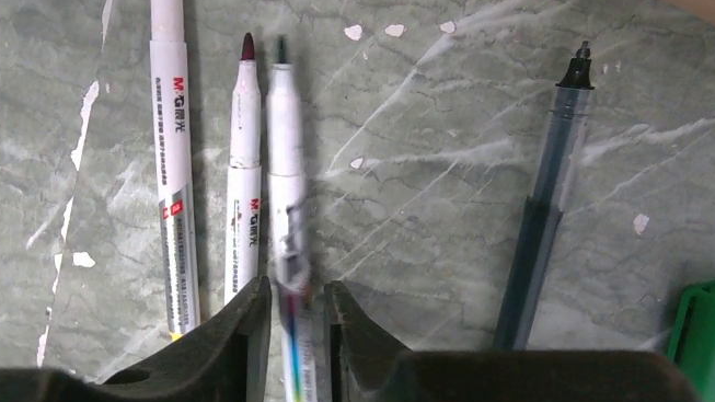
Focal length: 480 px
Operator: how much further forward from the gripper tips to the green-ended pen at (287, 190)
A rough figure will do.
Robot: approx. 2 cm
Operator: gripper has to go right for the dark pen at (544, 201)?
Robot: yep
Operator: How far is the fingertip position from the green cap at (714, 325)? A rough figure will do.
Robot: approx. 11 cm
